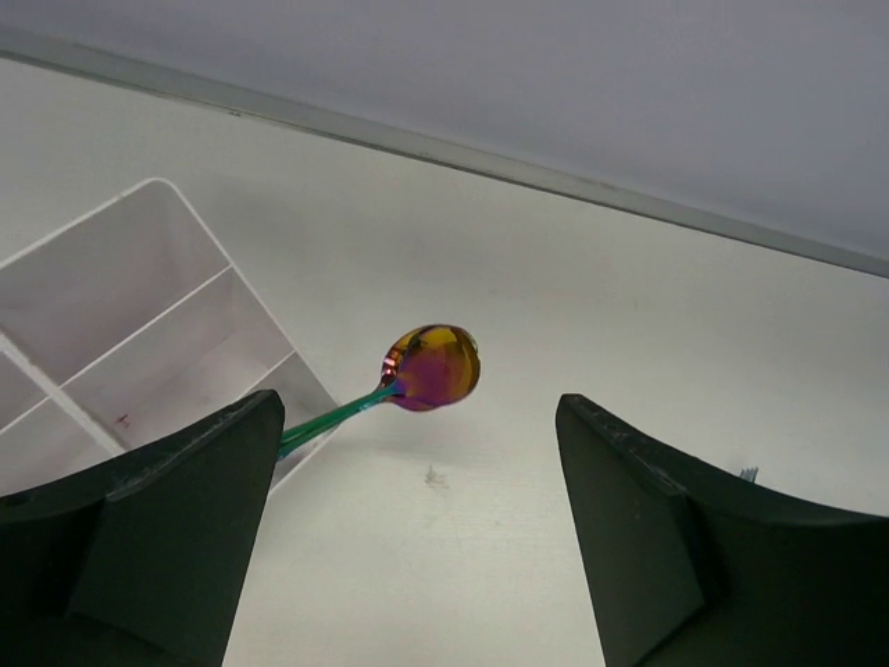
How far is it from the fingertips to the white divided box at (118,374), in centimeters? Looks like 19.6 cm.
